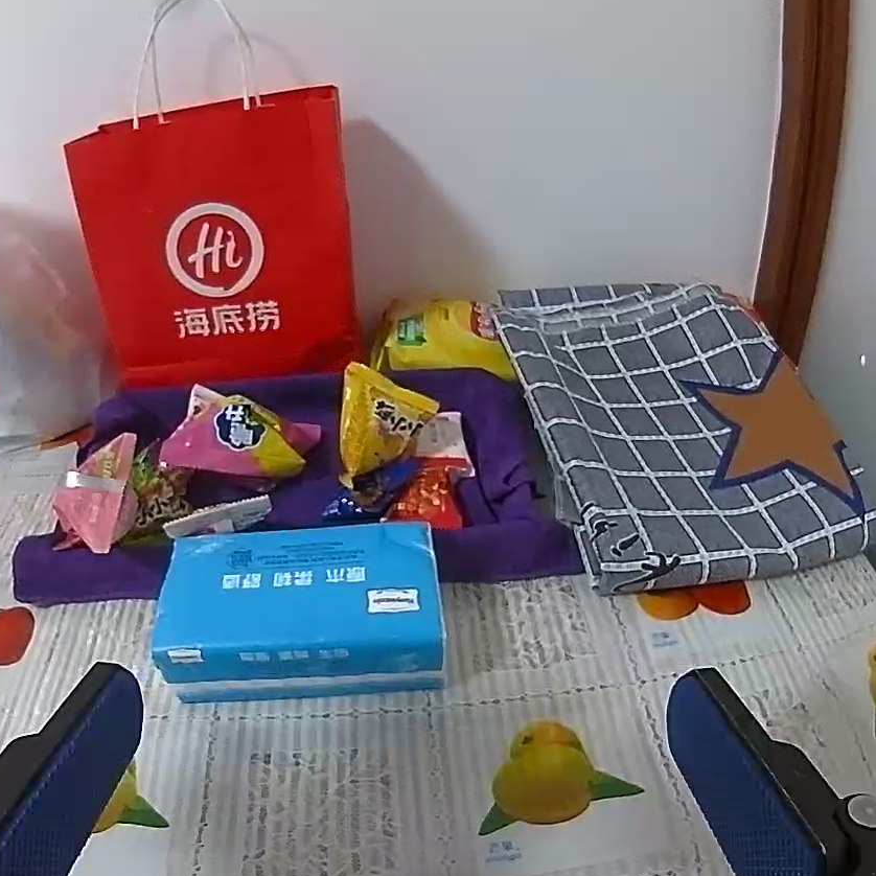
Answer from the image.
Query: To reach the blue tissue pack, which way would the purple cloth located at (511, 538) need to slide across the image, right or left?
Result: left
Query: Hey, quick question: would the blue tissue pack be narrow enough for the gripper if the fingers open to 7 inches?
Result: yes
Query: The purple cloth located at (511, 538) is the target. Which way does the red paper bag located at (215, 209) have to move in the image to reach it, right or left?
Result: right
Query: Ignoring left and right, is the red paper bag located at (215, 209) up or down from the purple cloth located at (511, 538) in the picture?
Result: up
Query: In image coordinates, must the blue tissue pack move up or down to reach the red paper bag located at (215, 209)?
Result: up
